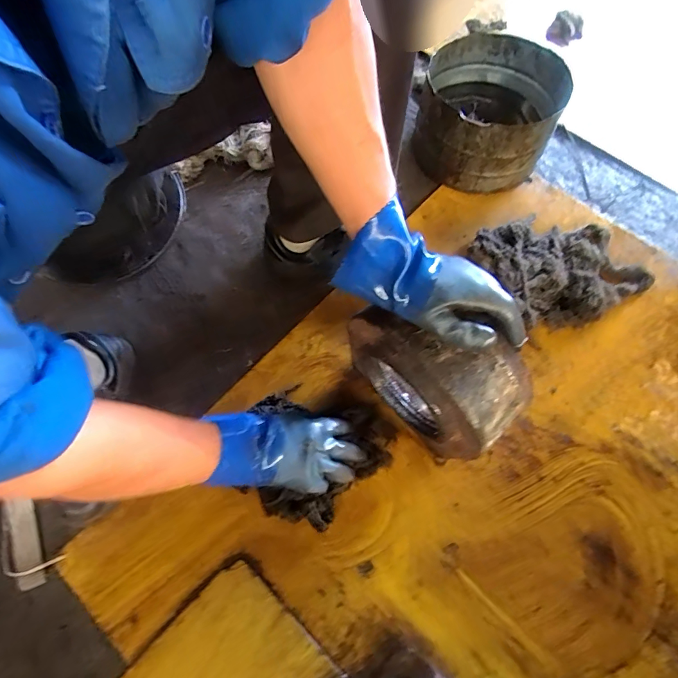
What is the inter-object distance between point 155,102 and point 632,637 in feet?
2.591

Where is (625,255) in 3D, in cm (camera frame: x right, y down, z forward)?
(48.2, -14.0, 68.8)

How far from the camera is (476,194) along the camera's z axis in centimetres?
73.2

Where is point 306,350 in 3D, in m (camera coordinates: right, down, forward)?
(-0.053, 0.018, 0.671)

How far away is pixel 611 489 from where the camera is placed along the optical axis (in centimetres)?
58.4

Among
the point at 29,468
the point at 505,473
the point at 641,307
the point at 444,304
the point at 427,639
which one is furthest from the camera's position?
the point at 641,307

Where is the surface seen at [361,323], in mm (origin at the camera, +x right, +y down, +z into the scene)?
(26, -18, 481)

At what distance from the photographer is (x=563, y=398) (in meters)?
0.632

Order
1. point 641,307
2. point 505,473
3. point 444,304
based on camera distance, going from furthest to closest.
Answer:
1. point 641,307
2. point 505,473
3. point 444,304

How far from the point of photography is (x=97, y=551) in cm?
56.3

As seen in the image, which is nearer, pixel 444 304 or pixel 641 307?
pixel 444 304

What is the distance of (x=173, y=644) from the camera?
20.66 inches

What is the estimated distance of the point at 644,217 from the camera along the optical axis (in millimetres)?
708

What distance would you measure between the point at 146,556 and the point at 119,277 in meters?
0.399

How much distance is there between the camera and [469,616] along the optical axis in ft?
1.763

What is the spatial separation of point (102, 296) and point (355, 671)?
677mm

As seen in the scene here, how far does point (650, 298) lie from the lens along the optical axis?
0.669 meters

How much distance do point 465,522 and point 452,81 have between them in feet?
2.467

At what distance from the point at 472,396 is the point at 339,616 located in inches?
14.08

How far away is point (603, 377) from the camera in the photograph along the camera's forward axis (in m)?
0.635

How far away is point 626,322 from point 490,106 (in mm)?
476

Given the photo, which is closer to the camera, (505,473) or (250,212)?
(505,473)

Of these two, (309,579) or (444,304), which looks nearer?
(444,304)
